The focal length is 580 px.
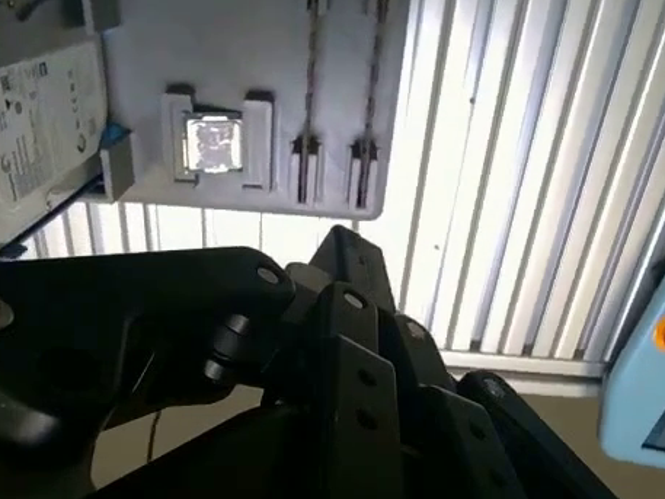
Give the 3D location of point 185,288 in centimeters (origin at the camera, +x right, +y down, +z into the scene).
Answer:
(-2.5, 0.7, 9.6)

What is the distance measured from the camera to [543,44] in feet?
1.09

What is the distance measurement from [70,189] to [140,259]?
9.32 inches

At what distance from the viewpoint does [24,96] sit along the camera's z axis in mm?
257

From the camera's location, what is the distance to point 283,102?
1.124 feet

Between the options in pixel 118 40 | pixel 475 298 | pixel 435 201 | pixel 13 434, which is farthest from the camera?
pixel 475 298

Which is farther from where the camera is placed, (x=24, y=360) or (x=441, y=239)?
(x=441, y=239)

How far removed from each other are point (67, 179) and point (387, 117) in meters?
0.18

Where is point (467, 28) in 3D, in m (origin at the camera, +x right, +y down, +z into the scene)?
(0.077, -0.125, 0.331)

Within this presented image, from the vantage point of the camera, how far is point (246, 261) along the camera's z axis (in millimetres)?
112

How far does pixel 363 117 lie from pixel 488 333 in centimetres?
18.8

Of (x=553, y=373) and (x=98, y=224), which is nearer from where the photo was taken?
(x=98, y=224)

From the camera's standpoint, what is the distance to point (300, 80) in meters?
0.34

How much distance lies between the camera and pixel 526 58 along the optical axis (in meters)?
0.34

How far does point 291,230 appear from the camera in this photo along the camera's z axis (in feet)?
1.28

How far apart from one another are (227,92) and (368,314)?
25.7cm

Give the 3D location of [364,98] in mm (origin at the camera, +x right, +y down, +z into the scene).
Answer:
(19, -88, 340)

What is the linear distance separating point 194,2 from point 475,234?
22.4 cm

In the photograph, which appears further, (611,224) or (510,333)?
(510,333)

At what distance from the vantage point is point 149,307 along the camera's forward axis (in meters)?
0.09

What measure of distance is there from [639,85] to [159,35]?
0.28 m

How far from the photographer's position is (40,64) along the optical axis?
267 millimetres

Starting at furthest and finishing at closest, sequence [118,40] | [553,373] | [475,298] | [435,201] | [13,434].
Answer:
1. [553,373]
2. [475,298]
3. [435,201]
4. [118,40]
5. [13,434]
